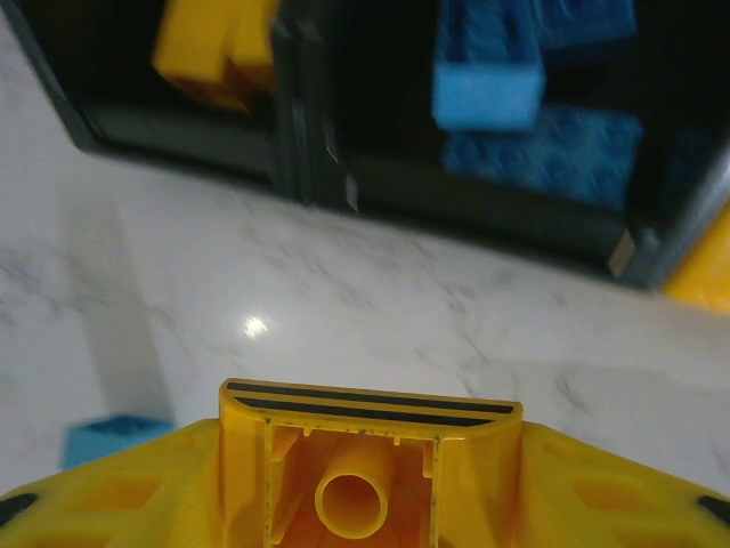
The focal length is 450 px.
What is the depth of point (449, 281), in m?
0.19
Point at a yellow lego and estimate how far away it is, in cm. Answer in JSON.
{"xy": [313, 467], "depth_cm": 8.5}
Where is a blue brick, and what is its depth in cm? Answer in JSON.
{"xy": [487, 65], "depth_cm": 14.1}
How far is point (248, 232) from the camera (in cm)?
21.1
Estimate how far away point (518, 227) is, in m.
0.15
